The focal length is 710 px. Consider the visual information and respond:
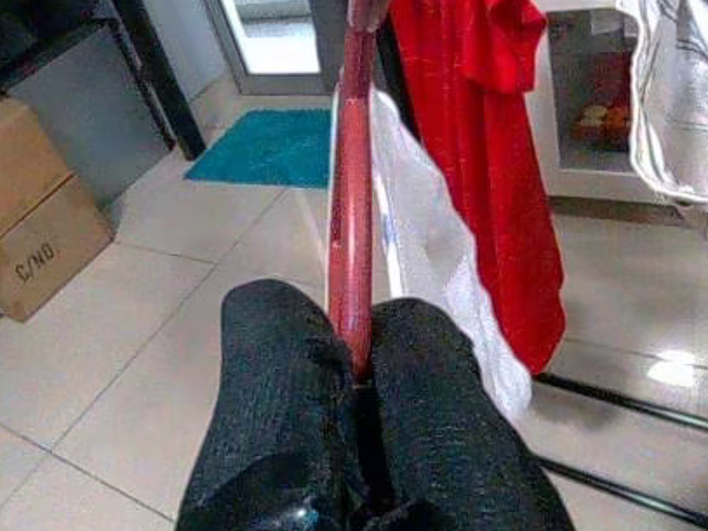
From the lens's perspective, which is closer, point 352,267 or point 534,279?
point 352,267

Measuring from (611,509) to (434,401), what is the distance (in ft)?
3.235

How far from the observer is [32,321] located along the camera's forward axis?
164.9 cm

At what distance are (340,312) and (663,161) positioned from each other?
0.615 meters

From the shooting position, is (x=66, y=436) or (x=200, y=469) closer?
(x=200, y=469)

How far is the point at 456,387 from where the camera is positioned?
2.93 inches

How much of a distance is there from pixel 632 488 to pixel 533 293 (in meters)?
0.361

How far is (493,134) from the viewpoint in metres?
0.657

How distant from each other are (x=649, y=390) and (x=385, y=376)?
1.098 meters

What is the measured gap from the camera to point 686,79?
63.0 cm

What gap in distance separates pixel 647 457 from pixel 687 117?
0.540 m

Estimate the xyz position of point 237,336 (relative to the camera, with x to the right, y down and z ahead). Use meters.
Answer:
(-0.014, 0.009, 0.085)

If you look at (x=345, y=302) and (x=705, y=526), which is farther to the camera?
(x=705, y=526)

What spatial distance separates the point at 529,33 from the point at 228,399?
572 millimetres

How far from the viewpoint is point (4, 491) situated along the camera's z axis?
1277 millimetres

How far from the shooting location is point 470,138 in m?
0.673

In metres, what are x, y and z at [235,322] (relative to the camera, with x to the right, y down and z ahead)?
(-0.015, 0.007, 0.089)

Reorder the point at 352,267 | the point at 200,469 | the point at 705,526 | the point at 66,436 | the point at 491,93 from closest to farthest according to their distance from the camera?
the point at 200,469 → the point at 352,267 → the point at 491,93 → the point at 705,526 → the point at 66,436

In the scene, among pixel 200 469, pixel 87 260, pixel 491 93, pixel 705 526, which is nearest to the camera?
pixel 200 469

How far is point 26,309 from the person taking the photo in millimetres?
1659

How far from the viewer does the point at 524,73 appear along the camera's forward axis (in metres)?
0.597

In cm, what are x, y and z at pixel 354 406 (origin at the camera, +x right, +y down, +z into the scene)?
(0.0, 1.5, 7.6)

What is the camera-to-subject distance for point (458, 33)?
0.588 metres
